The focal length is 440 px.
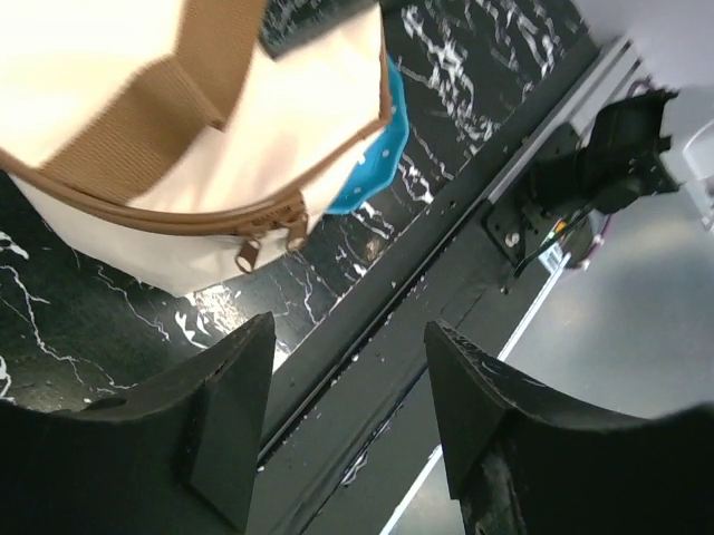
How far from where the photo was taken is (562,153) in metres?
0.51

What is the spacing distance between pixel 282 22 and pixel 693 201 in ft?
2.37

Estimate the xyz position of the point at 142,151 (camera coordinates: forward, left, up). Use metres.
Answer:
(0.132, 0.066, 0.037)

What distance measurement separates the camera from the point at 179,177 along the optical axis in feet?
0.46

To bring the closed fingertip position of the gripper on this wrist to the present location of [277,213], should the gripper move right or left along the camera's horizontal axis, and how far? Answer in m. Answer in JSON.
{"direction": "left", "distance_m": 0.027}

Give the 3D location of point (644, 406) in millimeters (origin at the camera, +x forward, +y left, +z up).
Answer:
(542, -360, -170)

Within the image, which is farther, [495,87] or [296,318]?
[495,87]

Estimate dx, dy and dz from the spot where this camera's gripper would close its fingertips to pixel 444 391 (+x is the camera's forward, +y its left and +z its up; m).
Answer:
(-0.030, -0.025, -0.014)

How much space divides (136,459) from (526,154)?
0.51 metres

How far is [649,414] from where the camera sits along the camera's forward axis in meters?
0.55

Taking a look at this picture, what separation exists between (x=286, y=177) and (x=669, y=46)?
68.4 centimetres

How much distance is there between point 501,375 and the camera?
9.3 cm

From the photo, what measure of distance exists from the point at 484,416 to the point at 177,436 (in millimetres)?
55

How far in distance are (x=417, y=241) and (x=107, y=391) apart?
283 mm

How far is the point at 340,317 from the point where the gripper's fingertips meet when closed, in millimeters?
227

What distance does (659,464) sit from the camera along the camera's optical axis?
4.0cm

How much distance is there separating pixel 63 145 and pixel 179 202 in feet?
0.12

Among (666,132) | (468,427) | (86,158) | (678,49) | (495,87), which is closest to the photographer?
(468,427)

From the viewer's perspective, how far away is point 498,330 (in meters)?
0.44

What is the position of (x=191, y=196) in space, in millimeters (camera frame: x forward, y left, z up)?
(142, 55, 25)

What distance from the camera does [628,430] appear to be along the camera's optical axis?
0.139 ft

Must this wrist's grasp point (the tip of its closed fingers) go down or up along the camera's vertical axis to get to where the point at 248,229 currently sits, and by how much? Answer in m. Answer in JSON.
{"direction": "up", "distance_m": 0.034}

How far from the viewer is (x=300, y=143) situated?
0.15 m

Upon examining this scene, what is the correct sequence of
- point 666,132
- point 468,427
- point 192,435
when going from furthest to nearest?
1. point 666,132
2. point 468,427
3. point 192,435

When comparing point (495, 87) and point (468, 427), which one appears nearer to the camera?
point (468, 427)

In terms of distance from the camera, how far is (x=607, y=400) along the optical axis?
0.51 meters

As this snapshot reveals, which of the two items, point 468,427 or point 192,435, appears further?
point 468,427
